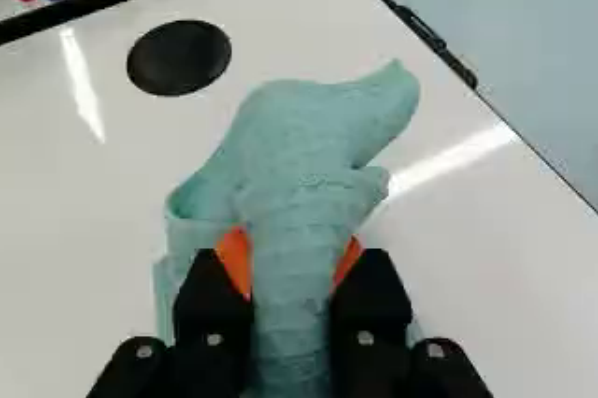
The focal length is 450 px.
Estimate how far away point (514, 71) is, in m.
1.36
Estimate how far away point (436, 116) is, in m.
0.33
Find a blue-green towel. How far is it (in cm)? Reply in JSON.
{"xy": [288, 176], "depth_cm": 14.4}
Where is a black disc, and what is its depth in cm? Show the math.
Position in the image: (184, 55)
Opposite edges: (128, 58), (228, 58)
Span in pixels = 228 - 128 = 100 px
True span: about 8.7 cm
Distance from the camera = focal length * true span / span in pixels = 450 * 8.7 / 100 = 39.1 cm
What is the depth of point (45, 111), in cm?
35.6
